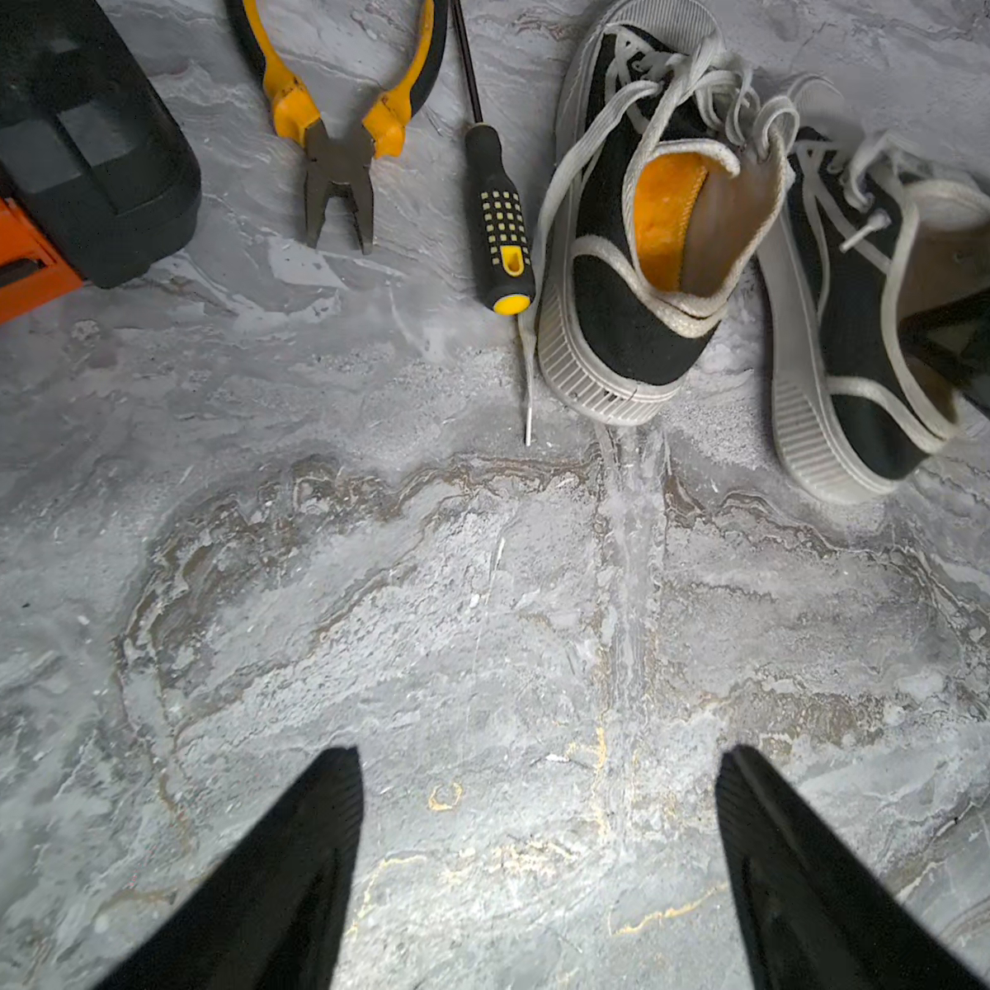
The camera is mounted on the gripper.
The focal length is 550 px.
1. What depth does the camera see the orange insole at x=663, y=216 at? (in centimeters)
In camera coordinates, the orange insole at x=663, y=216 has a depth of 29.5 cm.
2. left/right distance from the fingertips to the orange insole at x=663, y=216
(in centimeters)
Compared with the fingertips, the orange insole at x=663, y=216 sits off to the side by 6.4 cm right.
3. up/down in my cam frame to face the orange insole at x=663, y=216
In the gripper's camera frame, the direction toward the orange insole at x=663, y=216 is up.
